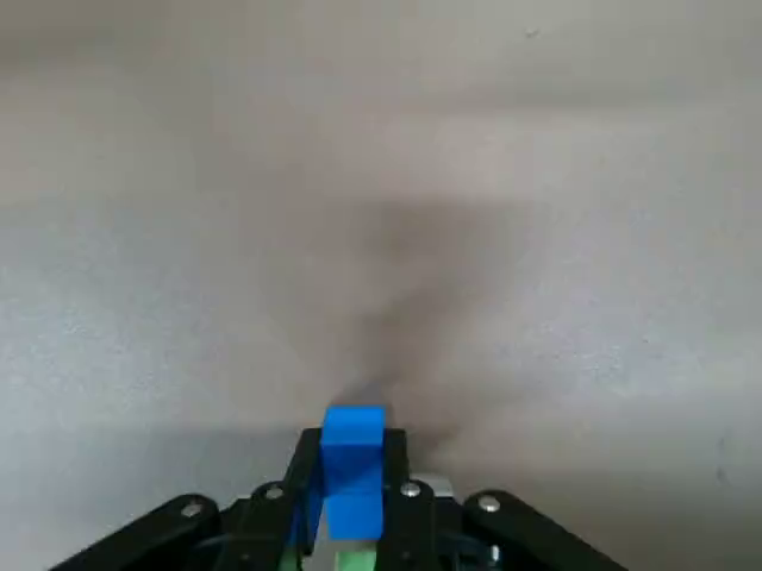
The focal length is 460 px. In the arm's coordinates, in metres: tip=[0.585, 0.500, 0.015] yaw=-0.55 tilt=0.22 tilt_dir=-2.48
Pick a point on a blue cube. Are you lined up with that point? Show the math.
Blue cube: pixel (354, 458)
Spot straight below the gripper: (357, 448)
Offset right in the picture ≈ 0.002 m
Offset up in the picture ≈ 0.013 m (measured in the arm's xy plane; from this camera angle, the point appears below the landing spot)
Picture right, in the arm's axes = (cos(yaw), sin(yaw)) = (cos(-0.55), sin(-0.55)) = (0.853, -0.523)
Picture up, in the arm's axes = (-sin(yaw), cos(yaw)) = (0.523, 0.853)
Move = offset right × picture right + offset up × picture up = 0.002 × (0.853, -0.523) + 0.013 × (0.523, 0.853) = (0.009, 0.010) m
Goal = tip + move = (0.585, 0.500) + (0.009, 0.010) = (0.594, 0.510) m
Distance to move = √(0.009² + 0.010²) = 0.013 m
Lined up (within 0.02 m)? 0.013 < 0.02, so yes
